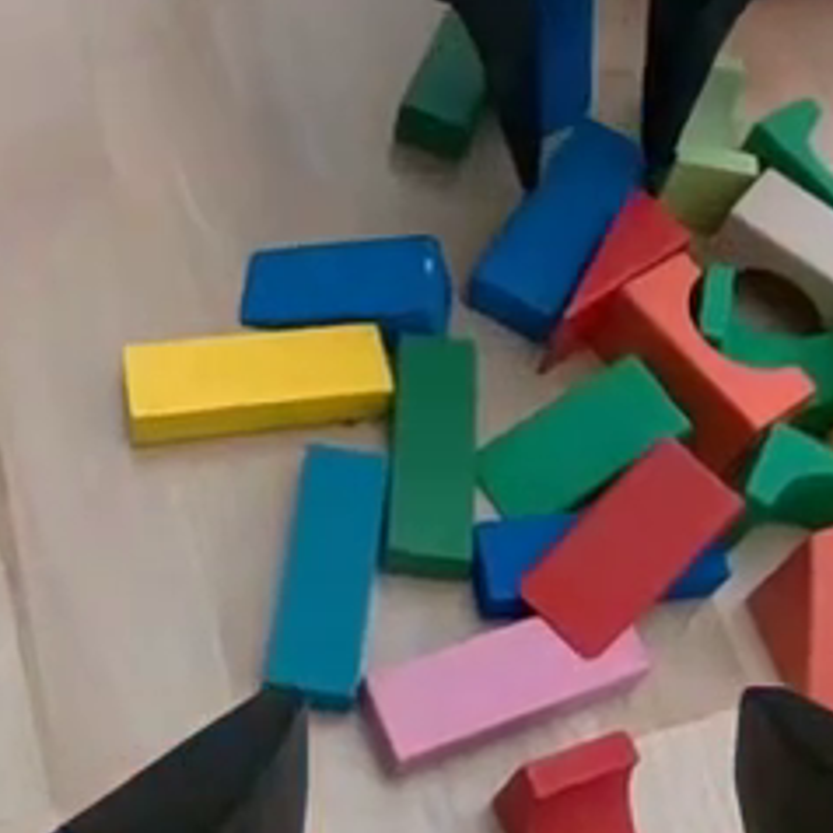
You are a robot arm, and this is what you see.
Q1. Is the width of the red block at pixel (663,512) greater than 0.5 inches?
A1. Yes

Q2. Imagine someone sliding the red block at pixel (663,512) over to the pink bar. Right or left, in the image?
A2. Left

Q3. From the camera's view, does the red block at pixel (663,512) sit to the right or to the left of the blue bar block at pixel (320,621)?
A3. Right

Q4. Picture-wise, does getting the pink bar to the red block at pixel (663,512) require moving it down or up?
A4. Up

